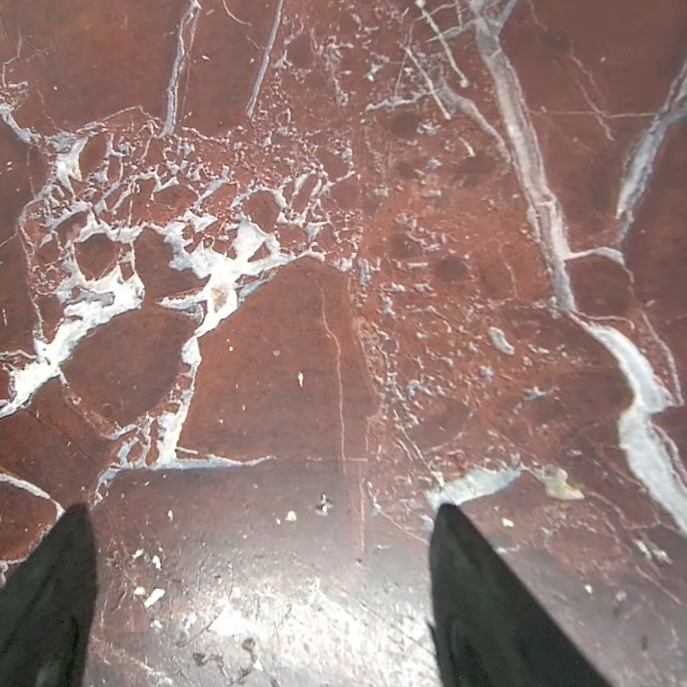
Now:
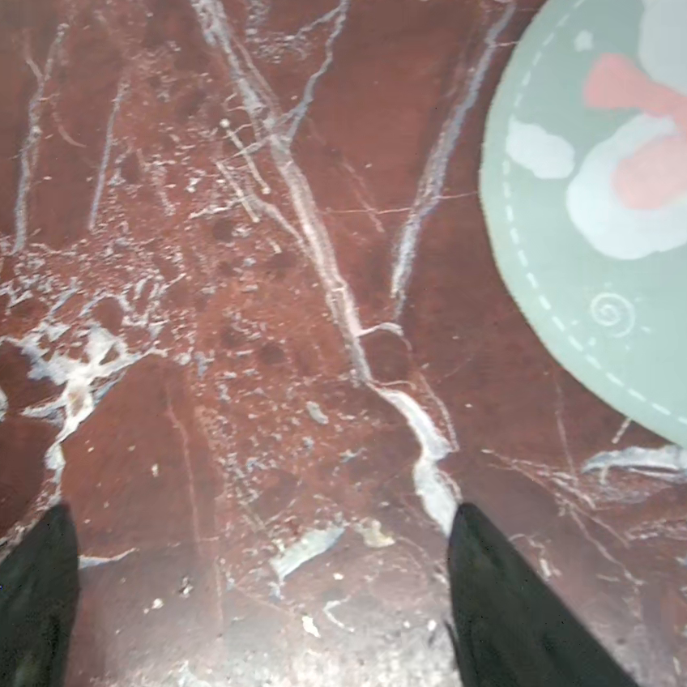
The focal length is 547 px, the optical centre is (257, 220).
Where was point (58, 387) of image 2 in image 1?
[200, 281]
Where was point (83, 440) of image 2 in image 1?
[223, 338]
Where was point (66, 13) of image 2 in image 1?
out of view
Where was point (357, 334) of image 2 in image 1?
[564, 257]
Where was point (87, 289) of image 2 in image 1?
[240, 180]
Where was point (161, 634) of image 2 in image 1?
[293, 548]
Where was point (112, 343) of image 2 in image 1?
[263, 240]
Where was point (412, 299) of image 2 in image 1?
[643, 223]
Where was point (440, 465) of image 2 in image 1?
[655, 419]
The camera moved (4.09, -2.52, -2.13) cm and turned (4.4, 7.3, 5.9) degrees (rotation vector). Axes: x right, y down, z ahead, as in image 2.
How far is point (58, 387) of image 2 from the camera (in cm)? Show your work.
Same point in image 1: (200, 281)
Lens distortion: small, but non-square pixels can throw off triangulation
Depth by eye ≈ 25.2 cm
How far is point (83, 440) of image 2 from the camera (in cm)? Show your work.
Same point in image 1: (223, 338)
Lens distortion: small, but non-square pixels can throw off triangulation
Depth by eye ≈ 24.6 cm
